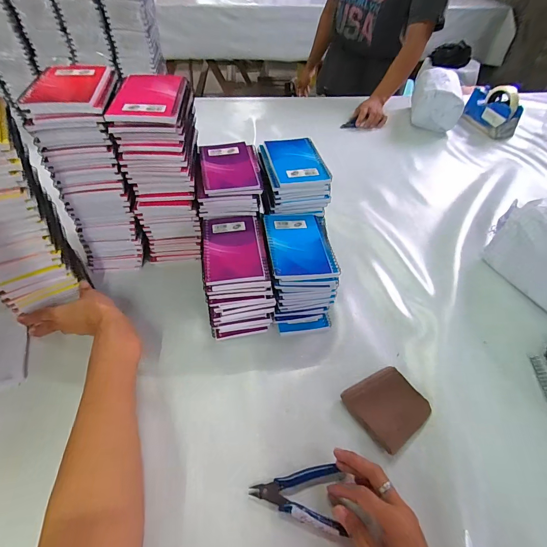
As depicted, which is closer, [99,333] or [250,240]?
[99,333]

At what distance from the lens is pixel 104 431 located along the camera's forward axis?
315 millimetres

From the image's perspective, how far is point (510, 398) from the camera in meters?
0.46

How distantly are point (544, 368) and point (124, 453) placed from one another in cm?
57.6

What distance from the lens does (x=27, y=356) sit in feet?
1.58

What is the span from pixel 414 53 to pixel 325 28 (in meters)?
0.54

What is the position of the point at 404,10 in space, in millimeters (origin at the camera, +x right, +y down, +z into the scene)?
(429, -864, 1084)

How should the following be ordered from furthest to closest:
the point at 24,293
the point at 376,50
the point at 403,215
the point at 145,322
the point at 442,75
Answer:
the point at 376,50, the point at 442,75, the point at 403,215, the point at 145,322, the point at 24,293

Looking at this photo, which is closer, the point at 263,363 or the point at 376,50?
the point at 263,363

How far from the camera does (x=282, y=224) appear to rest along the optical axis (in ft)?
1.74

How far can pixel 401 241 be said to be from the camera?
66.4 cm

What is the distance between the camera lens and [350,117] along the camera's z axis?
1.02 metres

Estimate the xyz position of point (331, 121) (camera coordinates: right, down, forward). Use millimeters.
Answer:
(183, -475, 1033)

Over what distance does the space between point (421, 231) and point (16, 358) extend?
29.19 inches

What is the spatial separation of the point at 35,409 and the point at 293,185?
0.48 m

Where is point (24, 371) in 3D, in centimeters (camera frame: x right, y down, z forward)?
(-35.4, 13.9, 46.9)

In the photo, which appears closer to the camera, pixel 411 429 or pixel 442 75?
pixel 411 429

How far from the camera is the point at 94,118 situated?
431 millimetres

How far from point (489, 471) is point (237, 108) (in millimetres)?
1088

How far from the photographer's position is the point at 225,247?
19.50 inches

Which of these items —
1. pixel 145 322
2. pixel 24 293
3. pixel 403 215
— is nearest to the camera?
pixel 24 293

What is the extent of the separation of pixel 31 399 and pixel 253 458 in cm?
31.7

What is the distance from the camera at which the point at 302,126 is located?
1.04 meters
